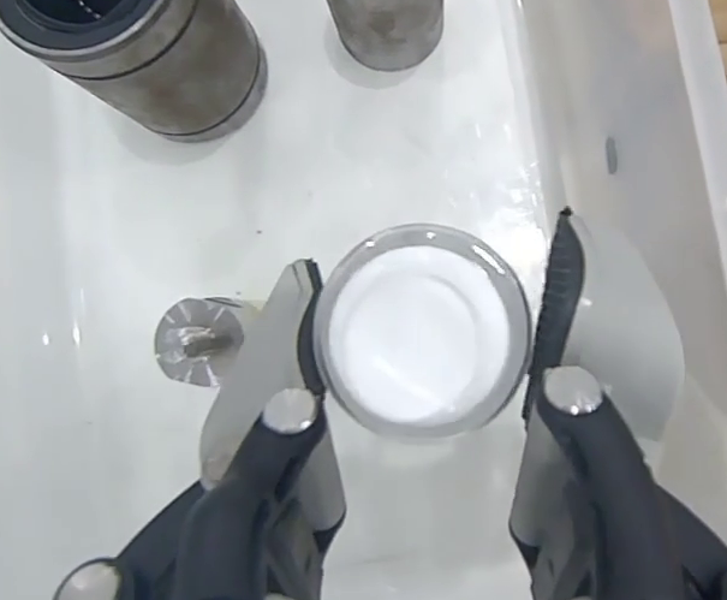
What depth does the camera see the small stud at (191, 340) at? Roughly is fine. Around 156 mm
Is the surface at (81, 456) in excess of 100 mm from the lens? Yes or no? Yes
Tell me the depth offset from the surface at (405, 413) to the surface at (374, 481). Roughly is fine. Around 103 mm
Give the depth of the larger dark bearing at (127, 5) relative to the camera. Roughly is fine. Around 139 mm
